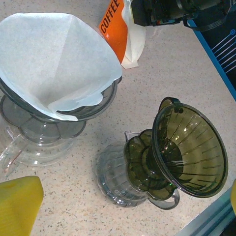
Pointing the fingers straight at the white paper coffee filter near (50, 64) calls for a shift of 3.5 inches to the left and 1.3 inches up.
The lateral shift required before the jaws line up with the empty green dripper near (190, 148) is 2.8 inches to the right.
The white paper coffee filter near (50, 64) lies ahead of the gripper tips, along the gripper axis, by 5.1 inches.
